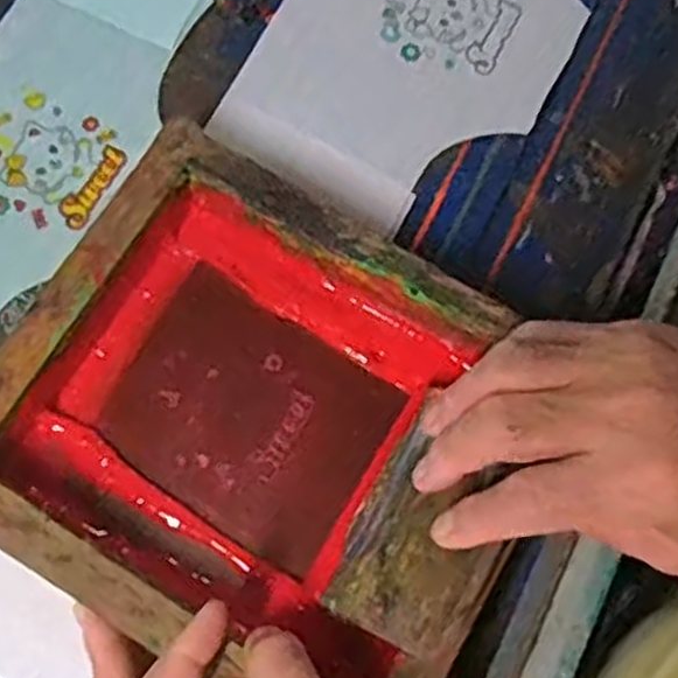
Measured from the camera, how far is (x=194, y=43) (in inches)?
21.51

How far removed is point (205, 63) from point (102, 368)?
0.657 feet

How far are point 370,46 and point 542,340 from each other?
0.885 ft

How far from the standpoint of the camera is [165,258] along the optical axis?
0.489 metres

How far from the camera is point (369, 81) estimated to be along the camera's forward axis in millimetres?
545

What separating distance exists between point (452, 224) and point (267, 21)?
6.78 inches

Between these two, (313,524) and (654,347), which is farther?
(313,524)

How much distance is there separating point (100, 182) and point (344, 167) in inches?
5.59

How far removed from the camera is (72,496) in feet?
1.464

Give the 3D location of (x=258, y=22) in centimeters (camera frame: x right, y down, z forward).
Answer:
(-5.0, -19.6, 54.8)

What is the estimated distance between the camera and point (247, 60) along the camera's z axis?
0.539 meters

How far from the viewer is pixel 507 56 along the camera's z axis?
21.72 inches

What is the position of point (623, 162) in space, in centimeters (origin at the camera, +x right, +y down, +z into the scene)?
(17.5, -10.8, 55.1)

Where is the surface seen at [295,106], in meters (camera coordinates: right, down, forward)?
(-0.026, -0.140, 0.534)

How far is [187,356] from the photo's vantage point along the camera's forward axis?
0.482 meters

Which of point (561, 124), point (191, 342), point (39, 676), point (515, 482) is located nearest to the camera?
point (515, 482)

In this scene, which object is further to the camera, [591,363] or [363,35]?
[363,35]

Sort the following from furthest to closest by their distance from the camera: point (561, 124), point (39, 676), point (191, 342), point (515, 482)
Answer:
point (561, 124)
point (191, 342)
point (39, 676)
point (515, 482)

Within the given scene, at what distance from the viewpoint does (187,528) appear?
452 mm

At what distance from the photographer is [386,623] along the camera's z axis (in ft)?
1.252

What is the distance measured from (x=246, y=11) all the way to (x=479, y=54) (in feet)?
0.481

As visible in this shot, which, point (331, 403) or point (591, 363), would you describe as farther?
point (331, 403)
